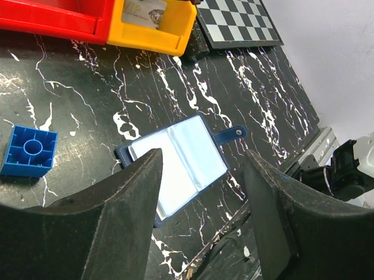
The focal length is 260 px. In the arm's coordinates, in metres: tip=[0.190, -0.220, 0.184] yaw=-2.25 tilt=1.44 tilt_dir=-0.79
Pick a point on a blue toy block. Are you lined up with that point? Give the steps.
Blue toy block: at (29, 150)
Where the gripper would land, going straight down: (92, 204)
Error right in the picture: about -0.070 m
Error up in the picture: about 0.027 m
Picture right, in the arm's axes = (cos(yaw), sin(yaw)) = (cos(-2.25), sin(-2.25)) = (-0.628, -0.778)
Picture up, in the arm's axes = (-sin(yaw), cos(yaw)) = (0.778, -0.628)
Move = error right * picture right + error up * picture up = -0.070 * (-0.628, -0.778) + 0.027 * (0.778, -0.628) = (0.065, 0.038) m
Goal = tip + move = (0.190, -0.220) + (0.065, 0.038) = (0.255, -0.182) m
Length of the move = sqrt(0.065^2 + 0.038^2) = 0.075 m
Lined up (within 0.02 m)? 0.075 >= 0.02, so no
